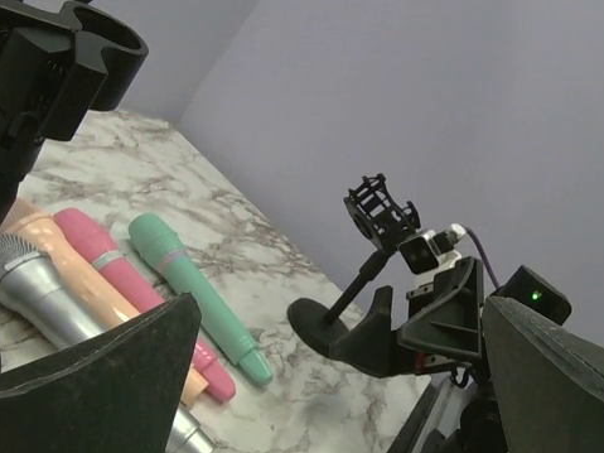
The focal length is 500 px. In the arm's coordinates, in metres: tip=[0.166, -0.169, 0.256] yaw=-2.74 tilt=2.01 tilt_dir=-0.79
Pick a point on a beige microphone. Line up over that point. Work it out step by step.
Beige microphone: at (25, 220)
Going straight down, the gripper lands: below the image
Error right in the image: about -0.193 m
Error up in the image: about 0.258 m
Image right, in the arm's axes = (cos(yaw), sin(yaw)) = (cos(-2.74), sin(-2.74)) = (-0.920, -0.391)
Image up, in the arm's axes = (-sin(yaw), cos(yaw)) = (0.391, -0.920)
Move = error right * image right + error up * image up = -0.193 * (-0.920, -0.391) + 0.258 * (0.391, -0.920) = (0.278, -0.162) m
Goal = tip + move = (0.166, -0.169) + (0.278, -0.162) = (0.444, -0.331) m
Length of the move = sqrt(0.278^2 + (-0.162)^2) = 0.322 m
Lined up to begin with (within 0.02 m)? 0.322 >= 0.02, so no
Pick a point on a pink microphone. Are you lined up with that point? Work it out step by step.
Pink microphone: at (90, 239)
Going straight down, the gripper lands: below the image
Error right in the image: about -0.153 m
Error up in the image: about 0.299 m
Image right, in the arm's axes = (cos(yaw), sin(yaw)) = (cos(-2.74), sin(-2.74)) = (-0.920, -0.391)
Image up, in the arm's axes = (-sin(yaw), cos(yaw)) = (0.391, -0.920)
Move = error right * image right + error up * image up = -0.153 * (-0.920, -0.391) + 0.299 * (0.391, -0.920) = (0.258, -0.215) m
Goal = tip + move = (0.166, -0.169) + (0.258, -0.215) = (0.424, -0.384) m
Length of the move = sqrt(0.258^2 + (-0.215)^2) = 0.336 m
Lined up (within 0.02 m)? 0.336 >= 0.02, so no
